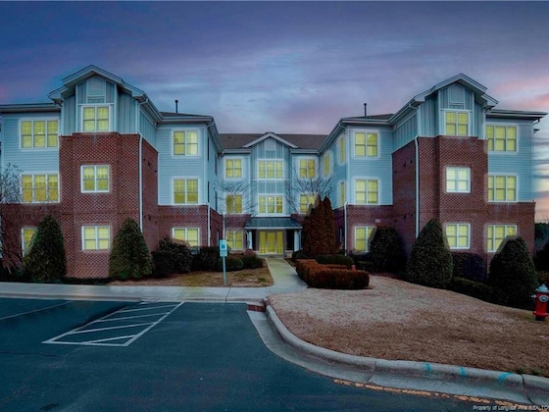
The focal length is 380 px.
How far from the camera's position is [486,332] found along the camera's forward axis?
8.33m

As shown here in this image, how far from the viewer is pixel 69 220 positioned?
64.9 ft

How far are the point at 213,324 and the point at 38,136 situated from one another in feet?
58.0

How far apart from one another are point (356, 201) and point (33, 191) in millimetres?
19447

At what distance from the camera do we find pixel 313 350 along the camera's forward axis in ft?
22.6

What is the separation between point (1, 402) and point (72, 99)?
739 inches

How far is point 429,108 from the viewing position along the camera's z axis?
879 inches

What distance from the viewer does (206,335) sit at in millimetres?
8611

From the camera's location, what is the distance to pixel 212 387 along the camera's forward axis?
552cm

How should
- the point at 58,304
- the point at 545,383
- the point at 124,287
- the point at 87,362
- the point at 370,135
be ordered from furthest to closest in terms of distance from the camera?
1. the point at 370,135
2. the point at 124,287
3. the point at 58,304
4. the point at 87,362
5. the point at 545,383

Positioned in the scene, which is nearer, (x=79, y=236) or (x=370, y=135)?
(x=79, y=236)

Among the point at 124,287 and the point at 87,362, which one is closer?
the point at 87,362

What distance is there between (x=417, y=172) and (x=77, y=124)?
18.9 metres

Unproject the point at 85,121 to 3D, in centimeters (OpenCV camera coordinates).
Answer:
(-1003, -450, 1993)

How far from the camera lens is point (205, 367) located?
6436mm

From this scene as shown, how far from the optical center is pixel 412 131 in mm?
22956

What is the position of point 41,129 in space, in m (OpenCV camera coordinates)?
(-13.15, -4.29, 21.13)

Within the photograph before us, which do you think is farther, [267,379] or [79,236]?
[79,236]

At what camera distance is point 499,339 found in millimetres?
7630

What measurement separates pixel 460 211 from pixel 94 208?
20234 millimetres

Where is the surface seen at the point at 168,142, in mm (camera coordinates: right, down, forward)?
(-6760, -4015, 23973)

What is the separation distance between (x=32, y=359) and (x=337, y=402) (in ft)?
18.2

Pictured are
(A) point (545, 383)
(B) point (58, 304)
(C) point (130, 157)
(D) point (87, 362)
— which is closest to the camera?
(A) point (545, 383)
